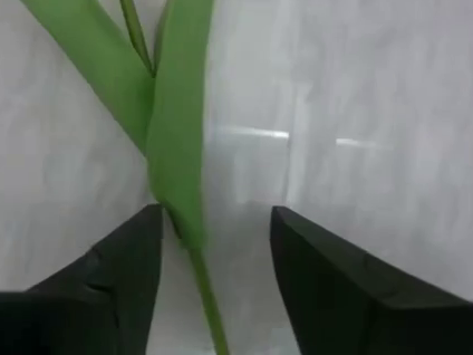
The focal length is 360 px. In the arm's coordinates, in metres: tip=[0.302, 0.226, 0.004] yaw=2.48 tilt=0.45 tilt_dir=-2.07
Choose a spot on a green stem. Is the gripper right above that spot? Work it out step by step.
Green stem: pixel (206, 295)
Spot straight below the gripper: (219, 216)
Offset right in the image ≈ -0.004 m
Offset up in the image ≈ -0.023 m
Image right, in the arm's axes = (cos(yaw), sin(yaw)) = (cos(2.48), sin(2.48)) = (-0.789, 0.614)
Image up, in the arm's axes = (-sin(yaw), cos(yaw)) = (-0.614, -0.789)
Move = offset right × image right + offset up × image up = -0.004 × (-0.789, 0.614) + (-0.023) × (-0.614, -0.789) = (0.017, 0.016) m
Goal = tip + move = (0.302, 0.226) + (0.017, 0.016) = (0.319, 0.242) m
Distance to move = √(0.017² + 0.016²) = 0.023 m
Lined up (within 0.02 m)? 0.023 ≥ 0.02, so no
